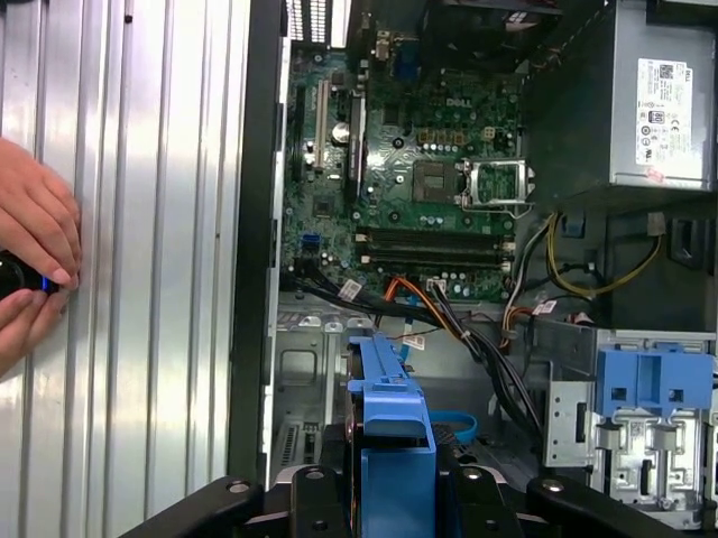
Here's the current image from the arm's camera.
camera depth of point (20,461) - 43.5 centimeters
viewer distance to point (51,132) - 44.1 centimeters
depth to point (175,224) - 45.0 centimeters
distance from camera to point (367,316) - 39.6 centimeters
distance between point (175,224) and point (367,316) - 21.9 centimeters
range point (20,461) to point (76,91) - 37.3 centimeters
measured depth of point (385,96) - 44.9 centimeters
